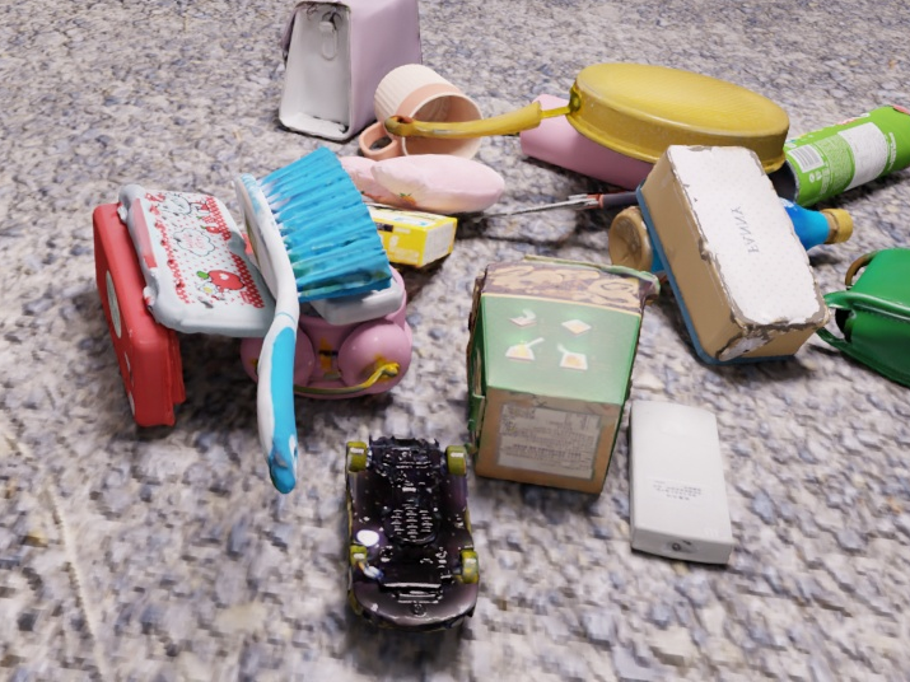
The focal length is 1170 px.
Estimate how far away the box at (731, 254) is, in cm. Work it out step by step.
Edge pixels: (686, 146), (774, 358)
True span across the view: about 17.3 cm
Span in pixels = sqrt((774 - 686)^2 + (358 - 146)^2) = 230 px
Distance from the camera = focal length * true span / span in pixels = 1170 * 17.3 / 230 = 88.0 cm
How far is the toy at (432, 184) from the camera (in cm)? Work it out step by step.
Edge pixels: (343, 167), (504, 187)
True span across the view: about 14.0 cm
Span in pixels = sqrt((504 - 343)^2 + (187 - 167)^2) = 162 px
Distance from the camera = focal length * true span / span in pixels = 1170 * 14.0 / 162 = 101.1 cm
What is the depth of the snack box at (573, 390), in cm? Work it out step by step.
Edge pixels: (560, 258), (560, 488)
True span across the view: about 14.2 cm
Span in pixels = 488 - 258 = 230 px
Distance from the camera = focal length * true span / span in pixels = 1170 * 14.2 / 230 = 72.2 cm
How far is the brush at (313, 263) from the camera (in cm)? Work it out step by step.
Edge pixels: (252, 175), (281, 493)
True span across the view: about 18.8 cm
Span in pixels = sqrt((281 - 252)^2 + (493 - 175)^2) = 319 px
Distance from the camera = focal length * true span / span in pixels = 1170 * 18.8 / 319 = 69.0 cm
